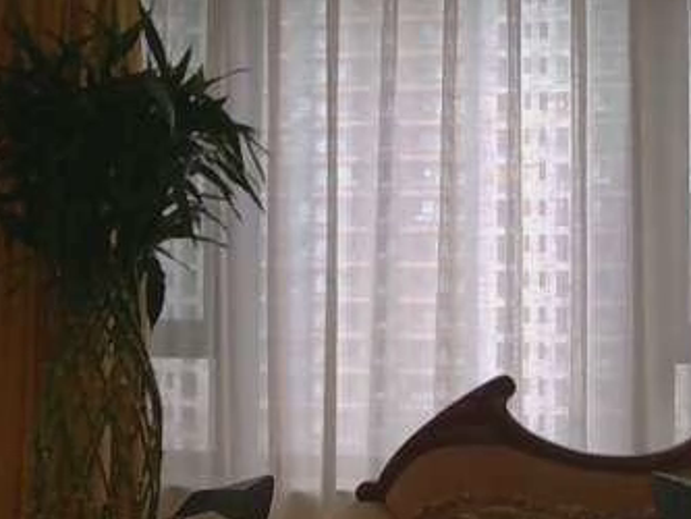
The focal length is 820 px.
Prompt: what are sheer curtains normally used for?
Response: They soften daylight and give some privacy.

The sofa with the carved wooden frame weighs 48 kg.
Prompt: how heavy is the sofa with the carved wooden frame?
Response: 48 kg

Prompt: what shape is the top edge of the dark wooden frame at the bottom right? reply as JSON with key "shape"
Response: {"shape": "curved"}

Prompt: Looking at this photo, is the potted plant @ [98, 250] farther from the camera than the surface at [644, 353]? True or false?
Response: false

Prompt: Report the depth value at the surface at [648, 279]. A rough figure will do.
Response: 242 cm

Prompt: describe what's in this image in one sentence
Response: A dim room with a tall leafy plant on the left, sheer white curtains over a window with high-rise buildings behind, and the curved wooden top of a piece of furniture at the bottom.

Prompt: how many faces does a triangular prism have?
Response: Five faces

